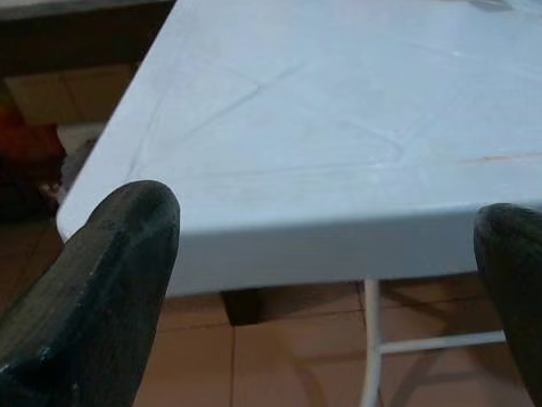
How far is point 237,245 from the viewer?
0.204 metres

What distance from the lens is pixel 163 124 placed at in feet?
0.890

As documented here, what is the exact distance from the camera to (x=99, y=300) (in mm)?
66

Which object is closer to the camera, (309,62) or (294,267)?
(294,267)

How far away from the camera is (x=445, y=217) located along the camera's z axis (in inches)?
7.58

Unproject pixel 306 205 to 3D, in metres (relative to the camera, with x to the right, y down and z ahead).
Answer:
(0.016, 0.001, 0.202)

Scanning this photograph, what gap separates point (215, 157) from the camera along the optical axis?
0.783 feet

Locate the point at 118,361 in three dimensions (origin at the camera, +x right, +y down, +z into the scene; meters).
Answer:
(-0.023, 0.024, 0.073)

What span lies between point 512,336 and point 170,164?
0.187 meters

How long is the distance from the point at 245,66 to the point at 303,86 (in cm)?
5.5

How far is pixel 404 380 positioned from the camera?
87.2 cm

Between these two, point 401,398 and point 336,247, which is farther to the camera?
point 401,398

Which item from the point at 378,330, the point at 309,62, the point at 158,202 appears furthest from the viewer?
the point at 378,330

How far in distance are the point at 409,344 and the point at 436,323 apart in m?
0.168

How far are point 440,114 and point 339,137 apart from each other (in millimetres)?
58

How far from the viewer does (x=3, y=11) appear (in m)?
0.535

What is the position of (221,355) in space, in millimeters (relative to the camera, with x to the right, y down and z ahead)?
(-99, 308, 963)

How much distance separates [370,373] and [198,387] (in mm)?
350

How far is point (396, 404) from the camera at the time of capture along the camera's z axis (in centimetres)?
84.6

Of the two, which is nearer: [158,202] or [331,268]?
[158,202]

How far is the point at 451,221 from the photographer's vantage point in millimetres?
194

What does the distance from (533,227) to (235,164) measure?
166mm

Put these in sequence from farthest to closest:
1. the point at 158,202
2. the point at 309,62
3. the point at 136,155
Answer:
the point at 309,62, the point at 136,155, the point at 158,202
